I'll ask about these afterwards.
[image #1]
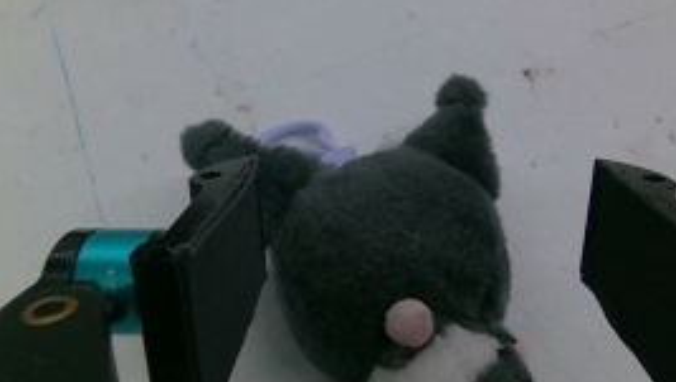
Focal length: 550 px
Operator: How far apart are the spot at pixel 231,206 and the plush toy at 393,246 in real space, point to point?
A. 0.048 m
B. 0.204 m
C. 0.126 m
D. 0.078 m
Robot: A
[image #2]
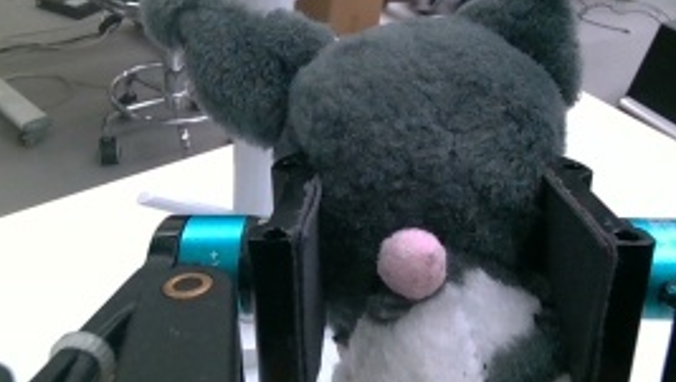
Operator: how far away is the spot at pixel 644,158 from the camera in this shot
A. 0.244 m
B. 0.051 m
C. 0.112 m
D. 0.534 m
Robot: D
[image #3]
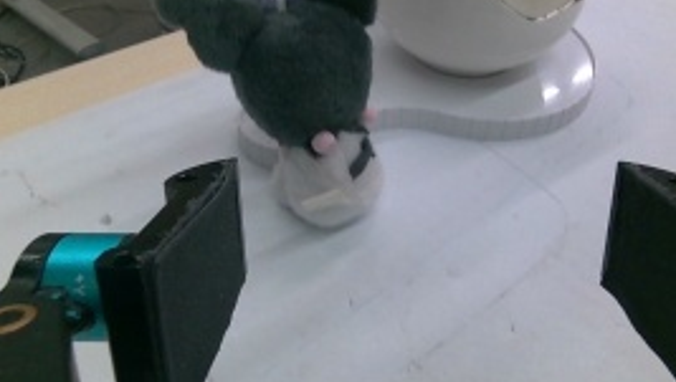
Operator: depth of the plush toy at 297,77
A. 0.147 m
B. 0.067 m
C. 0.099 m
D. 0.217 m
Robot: D
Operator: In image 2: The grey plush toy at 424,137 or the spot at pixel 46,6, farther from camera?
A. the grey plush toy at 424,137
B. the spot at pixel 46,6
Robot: B
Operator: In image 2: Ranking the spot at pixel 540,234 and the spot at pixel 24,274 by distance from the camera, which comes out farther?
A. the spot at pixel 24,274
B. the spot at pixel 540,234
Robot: A
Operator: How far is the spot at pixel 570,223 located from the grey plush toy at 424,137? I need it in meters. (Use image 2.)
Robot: 0.025 m
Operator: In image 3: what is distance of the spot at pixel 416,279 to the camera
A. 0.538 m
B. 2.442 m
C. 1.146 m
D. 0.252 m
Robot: D
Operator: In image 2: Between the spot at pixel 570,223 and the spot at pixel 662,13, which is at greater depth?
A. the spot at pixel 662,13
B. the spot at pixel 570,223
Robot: A
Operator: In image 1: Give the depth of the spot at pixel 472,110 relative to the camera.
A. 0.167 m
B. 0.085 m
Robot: A
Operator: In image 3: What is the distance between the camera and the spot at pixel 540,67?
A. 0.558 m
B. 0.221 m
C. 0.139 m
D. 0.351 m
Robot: D
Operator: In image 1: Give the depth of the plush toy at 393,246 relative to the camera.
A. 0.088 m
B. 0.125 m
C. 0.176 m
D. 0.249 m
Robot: B
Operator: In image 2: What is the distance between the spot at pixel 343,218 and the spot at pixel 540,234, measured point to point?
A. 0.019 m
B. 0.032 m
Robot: B
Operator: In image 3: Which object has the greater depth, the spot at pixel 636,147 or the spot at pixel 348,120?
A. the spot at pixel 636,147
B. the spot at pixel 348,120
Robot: A
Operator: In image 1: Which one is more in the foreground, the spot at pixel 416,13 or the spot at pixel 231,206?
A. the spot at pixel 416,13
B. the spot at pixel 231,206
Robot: B
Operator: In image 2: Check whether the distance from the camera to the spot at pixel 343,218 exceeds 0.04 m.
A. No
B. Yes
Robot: B
